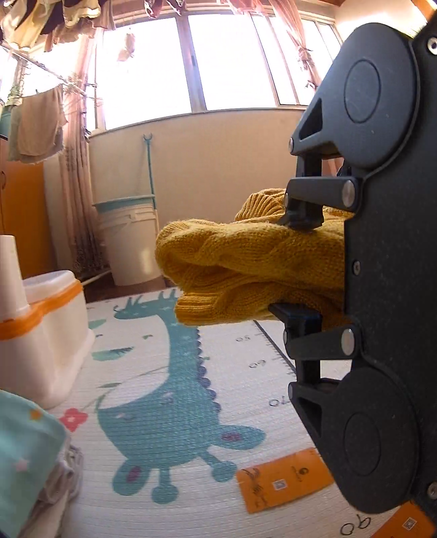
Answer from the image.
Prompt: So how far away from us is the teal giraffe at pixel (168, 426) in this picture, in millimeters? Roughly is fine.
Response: 273 millimetres.

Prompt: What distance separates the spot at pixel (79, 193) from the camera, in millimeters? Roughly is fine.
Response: 1316 millimetres.

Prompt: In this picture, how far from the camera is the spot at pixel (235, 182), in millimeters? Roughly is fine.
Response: 1587 millimetres.

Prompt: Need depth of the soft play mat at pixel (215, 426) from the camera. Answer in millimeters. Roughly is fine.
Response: 266 millimetres.

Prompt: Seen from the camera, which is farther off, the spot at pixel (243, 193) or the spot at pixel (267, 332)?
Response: The spot at pixel (243, 193).

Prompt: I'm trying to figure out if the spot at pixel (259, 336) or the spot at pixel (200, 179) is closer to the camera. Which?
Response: The spot at pixel (259, 336).

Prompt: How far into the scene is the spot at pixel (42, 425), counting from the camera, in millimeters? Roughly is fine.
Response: 134 millimetres.

